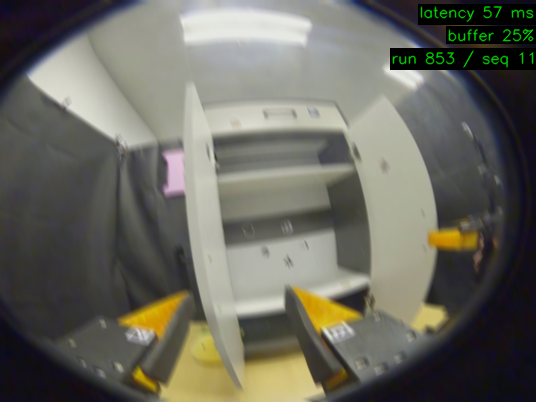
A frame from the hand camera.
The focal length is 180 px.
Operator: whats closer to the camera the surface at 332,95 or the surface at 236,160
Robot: The surface at 236,160
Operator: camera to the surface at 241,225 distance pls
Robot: 23.3 centimetres
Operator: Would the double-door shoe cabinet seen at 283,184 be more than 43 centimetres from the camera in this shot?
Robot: Nope
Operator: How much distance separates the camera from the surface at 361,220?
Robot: 19.3 centimetres
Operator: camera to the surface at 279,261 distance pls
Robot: 23.3 centimetres
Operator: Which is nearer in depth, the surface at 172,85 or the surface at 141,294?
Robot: The surface at 141,294
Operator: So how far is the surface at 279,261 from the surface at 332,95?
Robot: 107.3 centimetres
